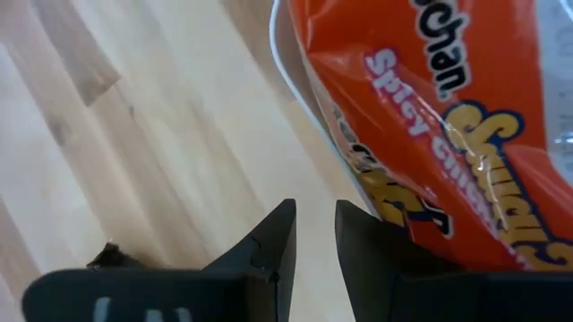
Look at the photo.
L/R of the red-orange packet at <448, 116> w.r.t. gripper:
right
